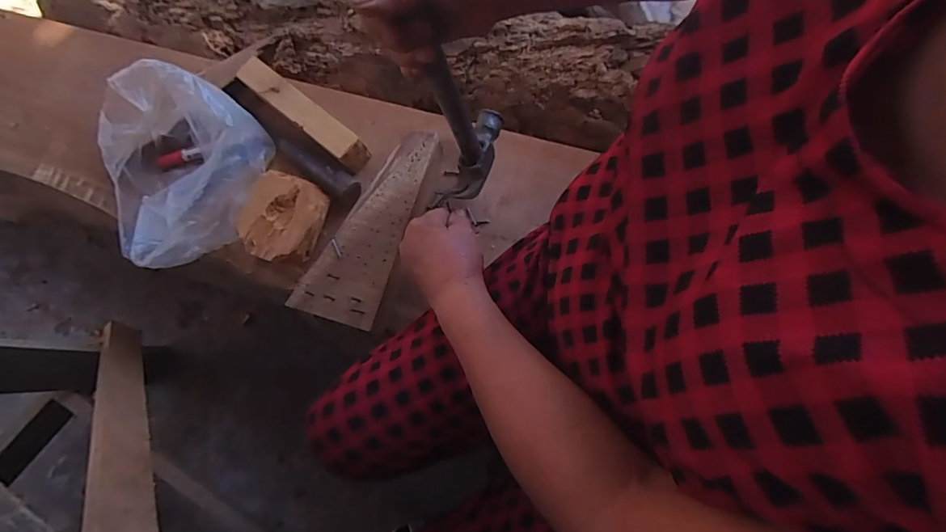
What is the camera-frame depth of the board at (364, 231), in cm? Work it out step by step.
Opposite edges: (414, 132), (330, 320)
Actual span across the view ≈ 23.2 cm
Span in the image = √((414 - 330)² + (320 - 132)²) = 206 px
Focal length ≈ 480 px
Distance = focal length · actual span / span in the image = 480 · 23.2 / 206 = 54.1 cm
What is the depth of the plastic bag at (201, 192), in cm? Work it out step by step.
Opposite edges: (166, 62), (166, 268)
Actual span across the view ≈ 24.6 cm
Span in the image = 268 - 62 = 206 px
Distance = focal length · actual span / span in the image = 480 · 24.6 / 206 = 57.3 cm
